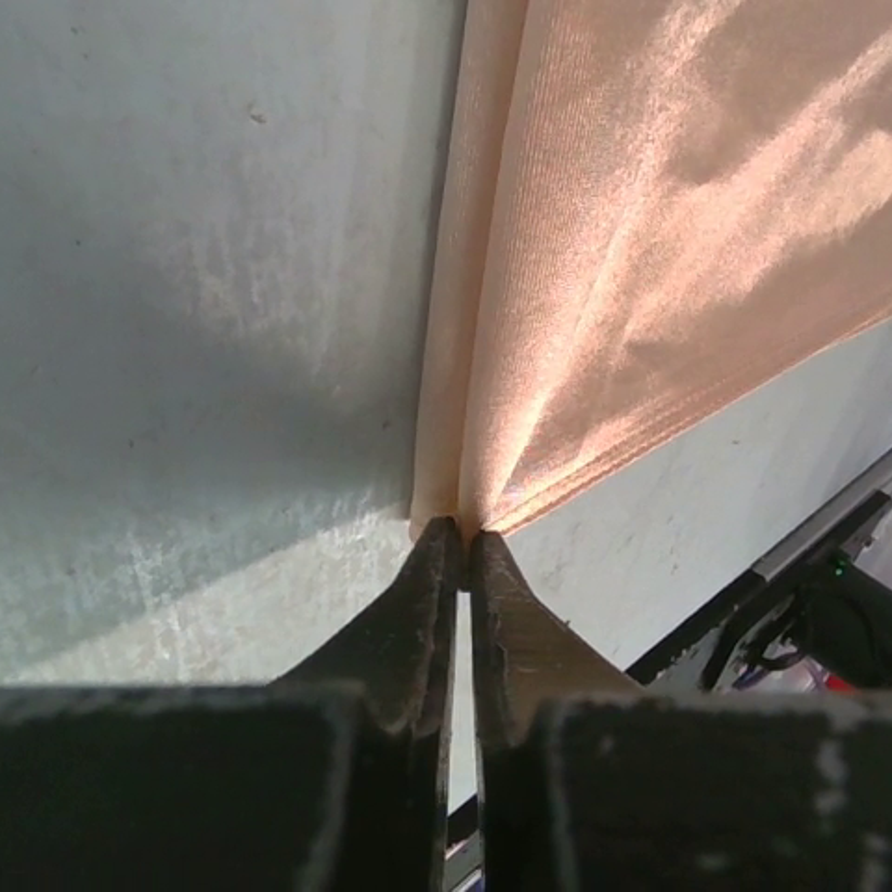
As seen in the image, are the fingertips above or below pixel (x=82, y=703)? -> Above
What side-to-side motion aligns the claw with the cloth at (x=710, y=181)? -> Right: 0.050 m
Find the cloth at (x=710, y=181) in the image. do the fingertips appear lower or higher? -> Lower
